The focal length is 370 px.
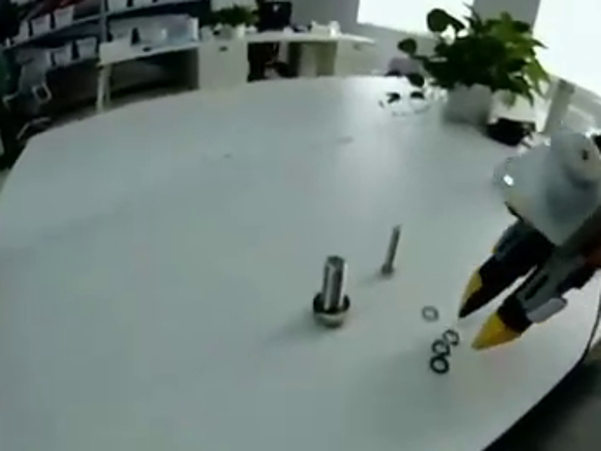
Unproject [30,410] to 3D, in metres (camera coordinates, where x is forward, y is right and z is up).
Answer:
(0.241, -0.260, -0.149)

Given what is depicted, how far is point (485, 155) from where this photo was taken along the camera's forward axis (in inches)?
29.56

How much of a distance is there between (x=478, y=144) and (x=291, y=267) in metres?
0.645

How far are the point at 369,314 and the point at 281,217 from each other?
193 millimetres

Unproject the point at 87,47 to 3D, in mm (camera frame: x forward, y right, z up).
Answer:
(4052, -2942, 2617)

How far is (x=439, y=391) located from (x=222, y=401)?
18.4 cm

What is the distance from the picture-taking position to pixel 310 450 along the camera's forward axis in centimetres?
23.3

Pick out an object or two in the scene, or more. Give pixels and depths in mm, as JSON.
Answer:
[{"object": "potted plant", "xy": [473, 56], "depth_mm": 827}, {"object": "loose bolt", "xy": [392, 248], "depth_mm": 376}, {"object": "upright threaded stud", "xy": [331, 290], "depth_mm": 315}]

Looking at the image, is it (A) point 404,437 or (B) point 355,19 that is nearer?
(A) point 404,437

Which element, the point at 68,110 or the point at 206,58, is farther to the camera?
the point at 68,110

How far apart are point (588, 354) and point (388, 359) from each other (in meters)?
0.248

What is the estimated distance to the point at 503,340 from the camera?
26.7 centimetres

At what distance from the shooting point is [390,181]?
586 millimetres

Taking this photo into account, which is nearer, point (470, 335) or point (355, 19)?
point (470, 335)

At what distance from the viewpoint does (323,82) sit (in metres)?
1.197

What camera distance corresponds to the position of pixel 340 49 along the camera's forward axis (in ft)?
10.268

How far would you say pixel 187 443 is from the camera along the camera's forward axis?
234 millimetres

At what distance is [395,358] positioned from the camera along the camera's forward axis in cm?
30.3
